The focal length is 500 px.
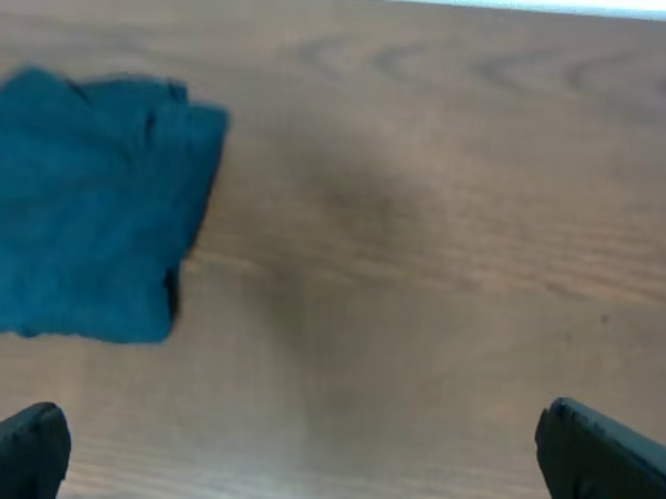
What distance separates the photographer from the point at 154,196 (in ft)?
1.36

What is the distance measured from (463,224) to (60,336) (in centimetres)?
36.5

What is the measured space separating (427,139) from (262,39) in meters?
0.21

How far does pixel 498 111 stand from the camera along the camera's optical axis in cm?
52.3

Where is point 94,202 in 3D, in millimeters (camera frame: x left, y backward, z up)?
(197, -402, 39)

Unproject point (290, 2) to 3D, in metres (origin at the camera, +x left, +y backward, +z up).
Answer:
(0.048, -0.562, 0.280)

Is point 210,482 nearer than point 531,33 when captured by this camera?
Yes

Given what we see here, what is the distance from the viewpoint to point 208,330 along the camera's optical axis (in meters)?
0.41

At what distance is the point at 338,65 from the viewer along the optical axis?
53.1 cm

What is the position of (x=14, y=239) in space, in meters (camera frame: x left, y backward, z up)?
(0.252, -0.380, 0.008)

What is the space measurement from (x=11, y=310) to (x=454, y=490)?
1.184ft

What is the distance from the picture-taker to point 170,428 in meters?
0.38

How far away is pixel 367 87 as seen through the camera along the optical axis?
523 mm

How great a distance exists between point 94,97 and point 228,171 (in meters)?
0.15

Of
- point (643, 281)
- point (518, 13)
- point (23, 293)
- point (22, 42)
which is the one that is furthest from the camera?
point (518, 13)

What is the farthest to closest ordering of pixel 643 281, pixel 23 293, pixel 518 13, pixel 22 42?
pixel 518 13, pixel 22 42, pixel 643 281, pixel 23 293

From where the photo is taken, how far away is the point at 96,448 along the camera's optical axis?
371 millimetres

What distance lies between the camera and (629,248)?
1.551 feet

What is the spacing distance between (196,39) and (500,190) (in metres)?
0.35

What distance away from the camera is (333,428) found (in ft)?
1.28

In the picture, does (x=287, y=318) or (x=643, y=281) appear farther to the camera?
(x=643, y=281)

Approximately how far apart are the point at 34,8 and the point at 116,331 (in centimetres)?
40.5

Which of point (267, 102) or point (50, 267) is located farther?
point (267, 102)
